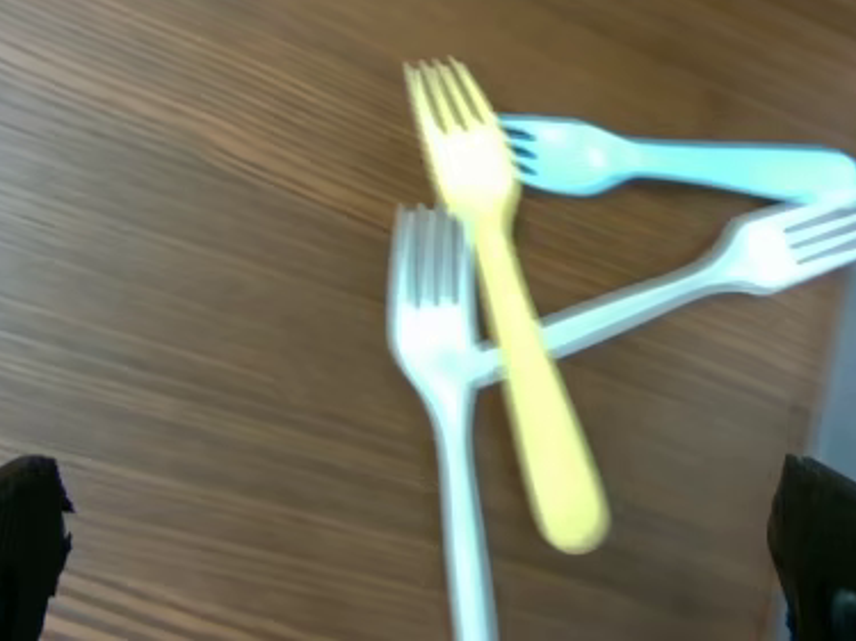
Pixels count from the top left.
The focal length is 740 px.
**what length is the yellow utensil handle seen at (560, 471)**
Estimated 10.4 centimetres.

